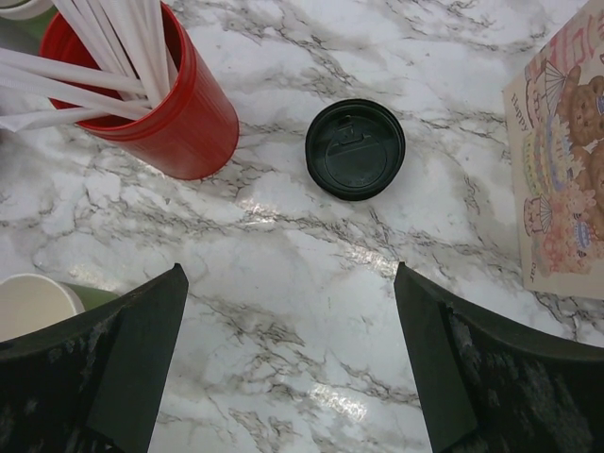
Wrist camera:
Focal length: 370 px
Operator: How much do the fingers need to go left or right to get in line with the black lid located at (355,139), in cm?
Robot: 6 centimetres to the right
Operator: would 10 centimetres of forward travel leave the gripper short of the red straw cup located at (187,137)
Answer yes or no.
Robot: Yes
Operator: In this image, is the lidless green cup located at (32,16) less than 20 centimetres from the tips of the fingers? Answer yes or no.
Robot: No
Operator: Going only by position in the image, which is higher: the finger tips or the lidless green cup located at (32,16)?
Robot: The lidless green cup located at (32,16)
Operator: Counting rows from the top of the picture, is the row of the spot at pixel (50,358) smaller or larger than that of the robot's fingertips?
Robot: Larger
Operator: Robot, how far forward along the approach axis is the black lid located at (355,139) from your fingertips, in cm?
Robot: About 21 centimetres
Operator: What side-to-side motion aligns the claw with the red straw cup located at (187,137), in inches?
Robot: 3 inches to the left
